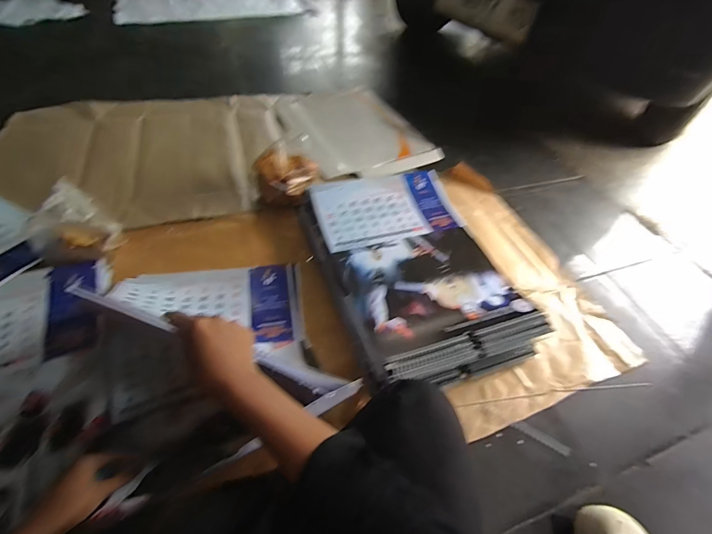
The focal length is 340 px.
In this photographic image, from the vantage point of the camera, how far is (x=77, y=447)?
57.5 cm

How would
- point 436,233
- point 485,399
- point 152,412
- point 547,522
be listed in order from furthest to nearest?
1. point 436,233
2. point 485,399
3. point 152,412
4. point 547,522

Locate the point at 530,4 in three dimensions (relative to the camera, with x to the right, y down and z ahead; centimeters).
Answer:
(64.2, -96.3, 126.4)

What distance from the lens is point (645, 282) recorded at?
42.66 inches

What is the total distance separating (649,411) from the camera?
28.21 inches

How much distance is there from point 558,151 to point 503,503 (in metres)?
1.242

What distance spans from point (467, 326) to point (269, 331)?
16.55 inches

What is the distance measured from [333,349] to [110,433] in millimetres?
422

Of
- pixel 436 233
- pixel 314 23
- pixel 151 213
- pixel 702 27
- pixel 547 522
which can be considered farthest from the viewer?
pixel 314 23

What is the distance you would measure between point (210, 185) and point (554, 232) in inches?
45.22

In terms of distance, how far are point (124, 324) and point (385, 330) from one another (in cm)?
54.3

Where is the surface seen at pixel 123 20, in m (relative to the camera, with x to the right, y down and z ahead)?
(-1.205, -1.281, 1.787)

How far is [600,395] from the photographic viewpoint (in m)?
0.731

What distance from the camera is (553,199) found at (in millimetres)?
1195

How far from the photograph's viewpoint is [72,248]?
77.4 centimetres

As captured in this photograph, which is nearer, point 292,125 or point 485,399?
point 485,399

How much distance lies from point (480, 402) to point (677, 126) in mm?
1459

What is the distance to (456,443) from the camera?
1.567 feet

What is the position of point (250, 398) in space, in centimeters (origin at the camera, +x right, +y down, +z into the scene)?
(-11.5, 14.4, 37.7)

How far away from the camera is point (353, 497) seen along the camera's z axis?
306 mm

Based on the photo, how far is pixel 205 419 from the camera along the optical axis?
0.577 m

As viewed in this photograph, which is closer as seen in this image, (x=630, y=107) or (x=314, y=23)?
(x=630, y=107)

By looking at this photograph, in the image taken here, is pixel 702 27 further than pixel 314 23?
No
